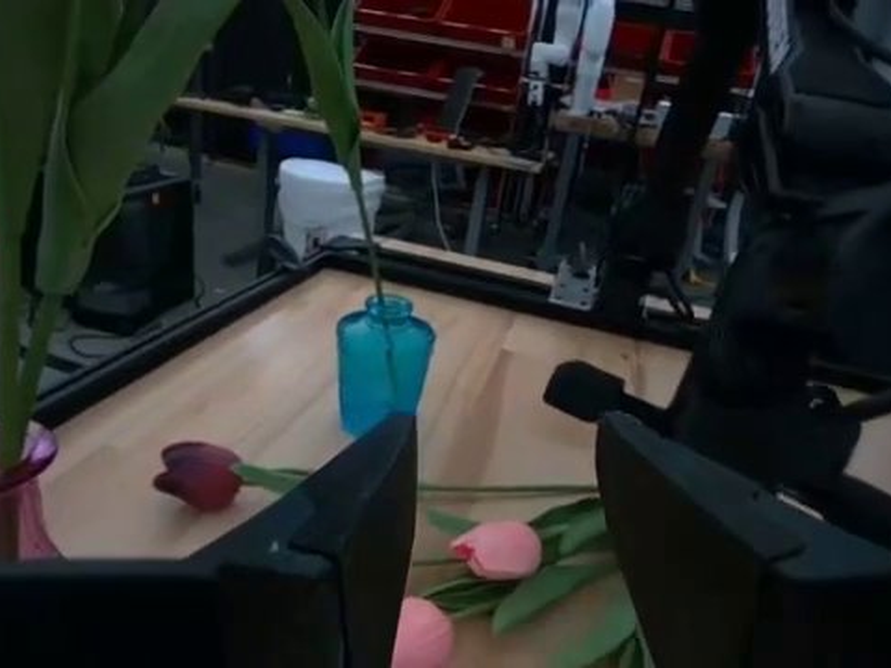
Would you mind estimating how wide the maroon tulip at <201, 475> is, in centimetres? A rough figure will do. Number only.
4
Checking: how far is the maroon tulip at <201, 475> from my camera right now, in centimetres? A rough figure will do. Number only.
34
